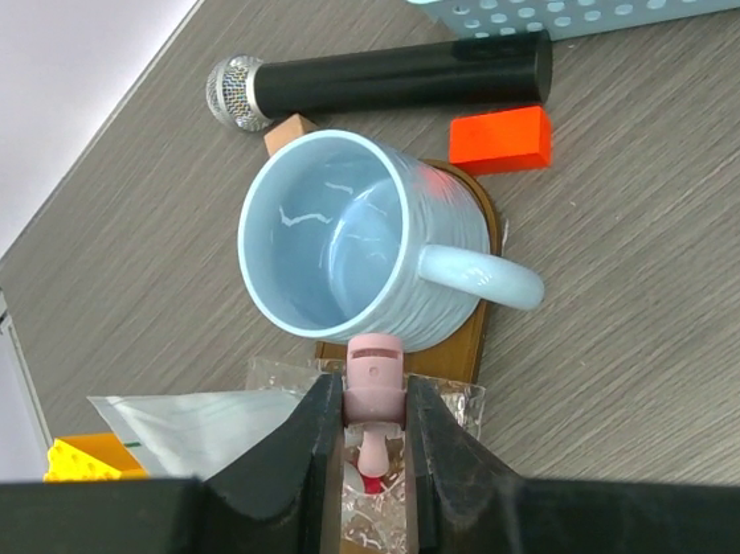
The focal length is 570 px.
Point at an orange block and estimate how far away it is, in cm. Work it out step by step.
Pixel: (499, 139)
Endpoints: (449, 146), (553, 135)
Size in pixels = √((553 − 449)² + (146 − 135)²) = 105 px
Actual size ≈ 5.5 cm
Distance from the camera = focal length × actual size / size in pixels = 570 × 5.5 / 105 = 29.9 cm
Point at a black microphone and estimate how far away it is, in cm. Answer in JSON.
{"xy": [389, 77], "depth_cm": 32.9}
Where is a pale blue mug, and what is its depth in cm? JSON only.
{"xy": [350, 245], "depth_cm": 33.1}
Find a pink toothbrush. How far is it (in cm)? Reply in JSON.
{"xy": [375, 377], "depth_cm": 13.2}
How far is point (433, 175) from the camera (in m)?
0.260
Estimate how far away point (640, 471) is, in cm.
27.9
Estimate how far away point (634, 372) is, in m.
0.284
